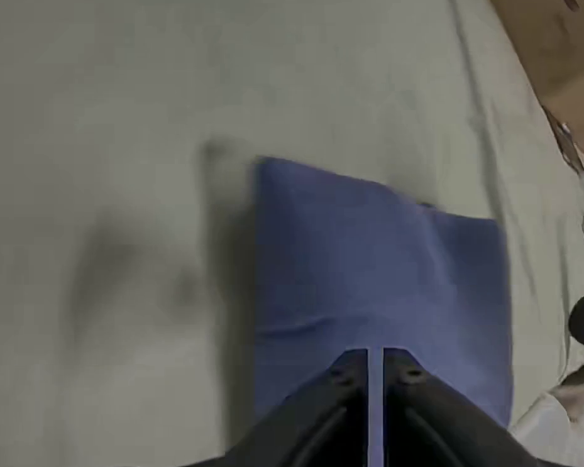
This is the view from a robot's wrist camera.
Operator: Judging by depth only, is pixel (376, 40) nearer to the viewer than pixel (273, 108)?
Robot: no
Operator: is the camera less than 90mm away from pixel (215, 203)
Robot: no
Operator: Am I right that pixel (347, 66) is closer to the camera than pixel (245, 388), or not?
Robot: no
